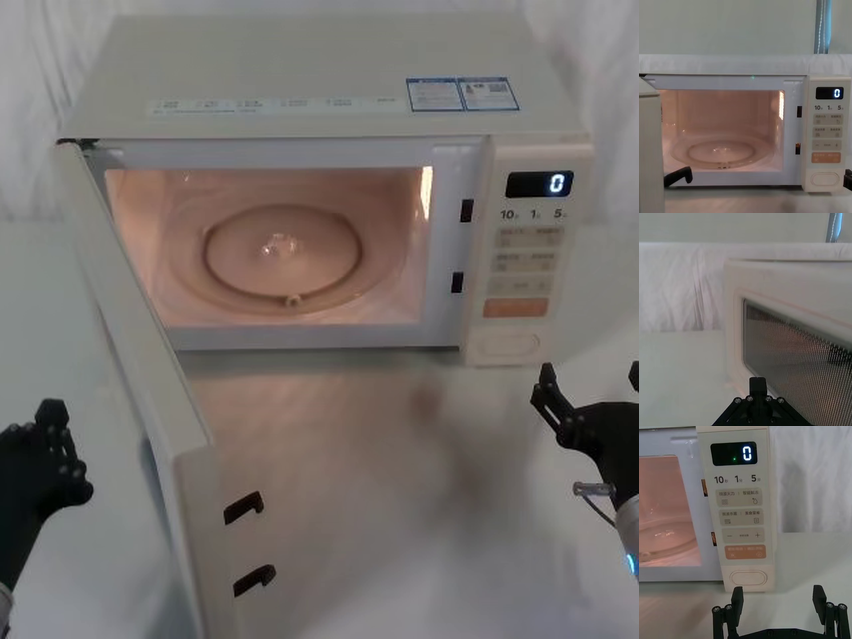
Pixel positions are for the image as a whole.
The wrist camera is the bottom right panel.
Question: How long do you think the orange rectangular key near (744, 553) is?
Answer: About 5.8cm.

